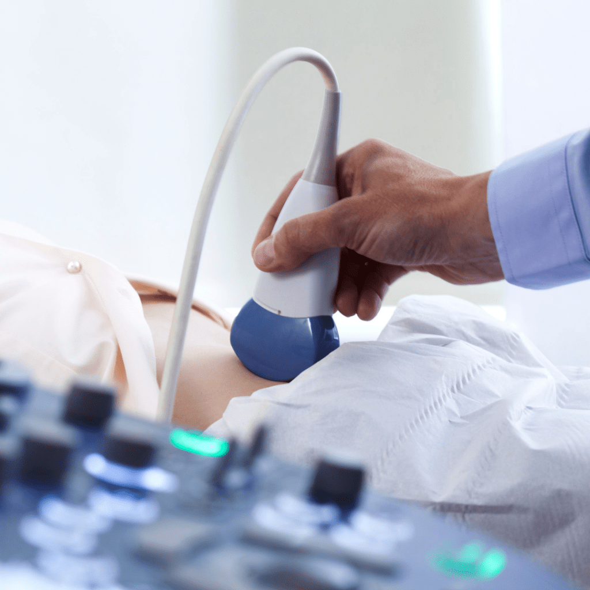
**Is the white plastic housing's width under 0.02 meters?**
no

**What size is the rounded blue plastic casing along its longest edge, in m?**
End to end, the rounded blue plastic casing spans about 0.065 meters.

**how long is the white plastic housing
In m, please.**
Tip to tip, the white plastic housing measures about 0.080 meters.

